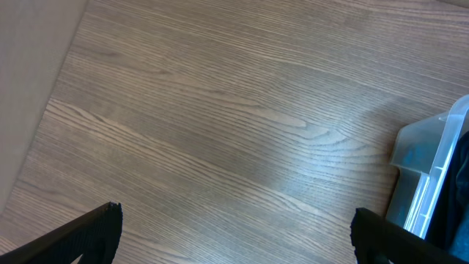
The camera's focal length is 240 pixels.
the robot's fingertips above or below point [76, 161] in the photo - Below.
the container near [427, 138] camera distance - 278 millimetres.
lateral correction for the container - 227 millimetres to the right.
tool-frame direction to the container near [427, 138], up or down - Down.
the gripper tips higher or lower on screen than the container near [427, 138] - Lower.
